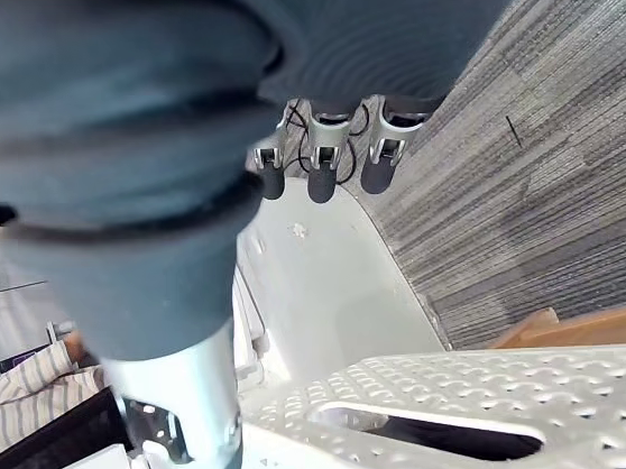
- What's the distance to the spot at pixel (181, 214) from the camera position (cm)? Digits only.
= 5
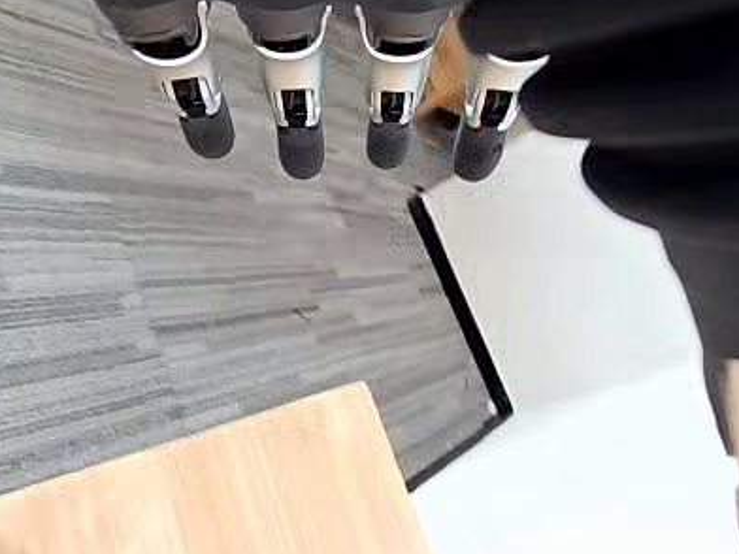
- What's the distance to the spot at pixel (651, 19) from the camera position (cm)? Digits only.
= 6
